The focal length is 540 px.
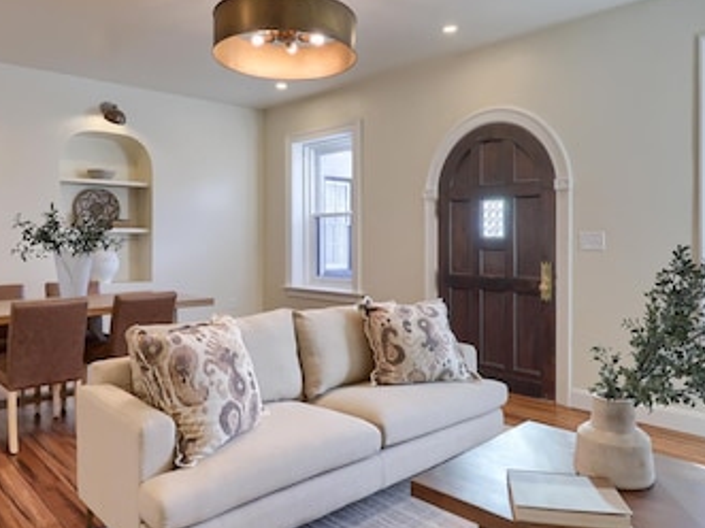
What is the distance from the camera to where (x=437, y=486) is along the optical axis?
171 cm

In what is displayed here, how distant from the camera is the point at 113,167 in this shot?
5.48 metres

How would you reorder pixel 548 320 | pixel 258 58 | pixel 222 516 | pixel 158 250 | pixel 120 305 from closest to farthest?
pixel 222 516, pixel 258 58, pixel 120 305, pixel 548 320, pixel 158 250

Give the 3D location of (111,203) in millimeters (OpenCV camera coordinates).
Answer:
(-2465, -632, 5390)

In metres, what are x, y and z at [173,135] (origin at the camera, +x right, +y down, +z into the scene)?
(-1.88, -1.36, 5.51)

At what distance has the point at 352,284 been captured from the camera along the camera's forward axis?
536 cm

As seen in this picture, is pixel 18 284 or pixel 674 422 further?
pixel 18 284

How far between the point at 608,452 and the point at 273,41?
7.07ft

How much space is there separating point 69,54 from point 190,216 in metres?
1.96

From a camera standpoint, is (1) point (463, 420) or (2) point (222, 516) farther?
(1) point (463, 420)

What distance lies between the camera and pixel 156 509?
5.53 ft

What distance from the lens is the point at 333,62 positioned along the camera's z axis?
8.31 ft

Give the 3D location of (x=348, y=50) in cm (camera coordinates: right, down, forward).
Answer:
(-2, -96, 235)

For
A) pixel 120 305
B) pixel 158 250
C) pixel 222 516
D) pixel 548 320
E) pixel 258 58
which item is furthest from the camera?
pixel 158 250

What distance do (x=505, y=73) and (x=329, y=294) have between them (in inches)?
107

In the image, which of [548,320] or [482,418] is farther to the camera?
[548,320]

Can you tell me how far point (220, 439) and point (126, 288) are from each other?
153 inches

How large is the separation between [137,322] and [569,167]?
3.10 metres

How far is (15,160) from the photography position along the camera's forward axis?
15.0 feet

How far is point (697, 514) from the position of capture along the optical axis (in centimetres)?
155

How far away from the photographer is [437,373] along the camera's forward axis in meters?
2.83

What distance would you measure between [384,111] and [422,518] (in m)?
3.57

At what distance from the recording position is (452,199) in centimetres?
444
